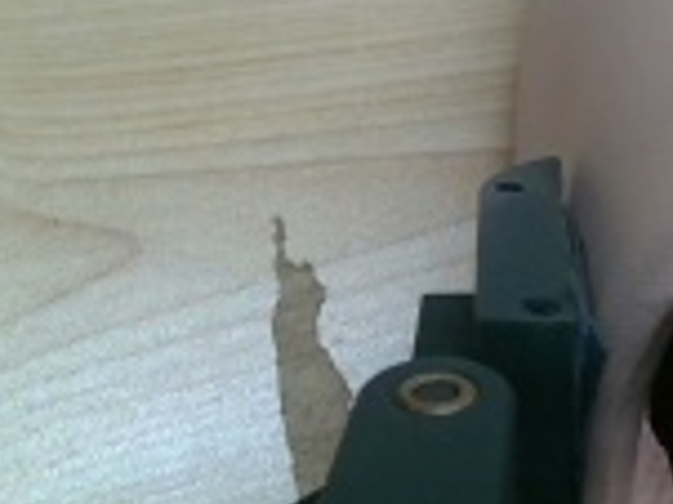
Operator: Estimate the camera's range to the surface at [242, 171].
Robot: approximately 144 millimetres
Operator: Checking: how far is the surface at [238, 127] from the surface at [251, 457]?
Robot: approximately 48 millimetres
Operator: What's the depth to the surface at [238, 127]?
Robot: approximately 146 millimetres
Operator: Find the distance between the surface at [2, 51] and the camera.
Robot: approximately 149 millimetres
Operator: The surface at [323, 359] — depth?
Robot: approximately 135 millimetres
Operator: Could you estimate how far the surface at [207, 372] is from the camera?
Robot: approximately 134 millimetres
Operator: Let me know the depth of the surface at [167, 211].
Robot: approximately 141 millimetres
